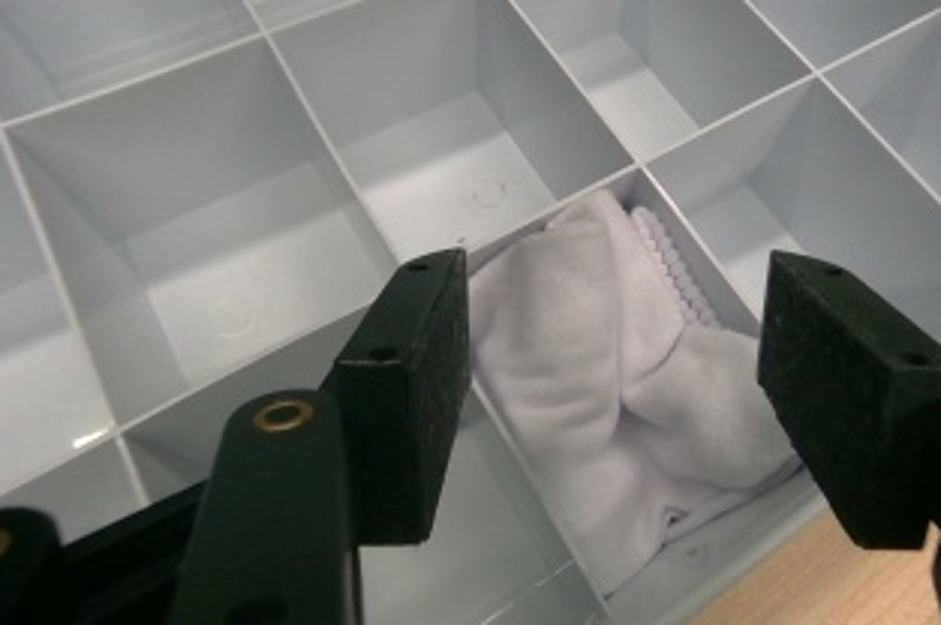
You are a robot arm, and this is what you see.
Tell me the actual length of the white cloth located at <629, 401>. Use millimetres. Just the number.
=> 112
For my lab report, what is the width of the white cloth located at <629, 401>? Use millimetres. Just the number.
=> 72
